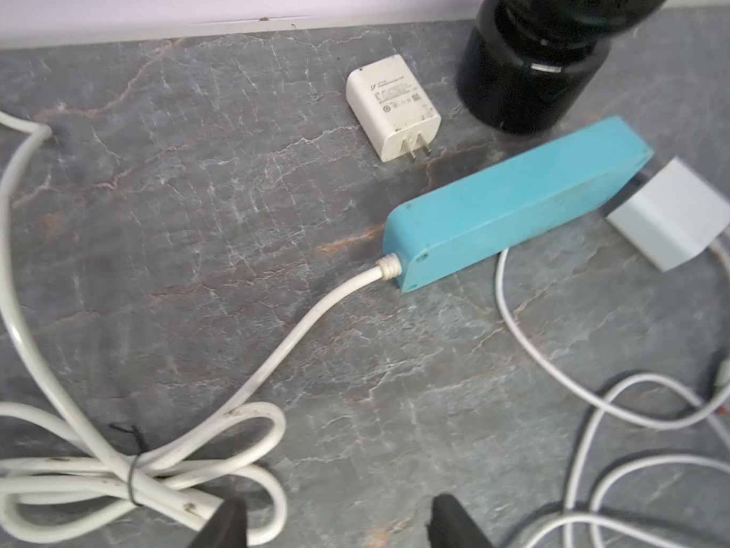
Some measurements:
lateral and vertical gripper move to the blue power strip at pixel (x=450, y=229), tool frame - right 6 cm, up 4 cm
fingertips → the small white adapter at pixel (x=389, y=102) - 25 cm
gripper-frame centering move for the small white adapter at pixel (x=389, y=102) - right 4 cm, up 10 cm
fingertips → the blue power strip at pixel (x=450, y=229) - 15 cm
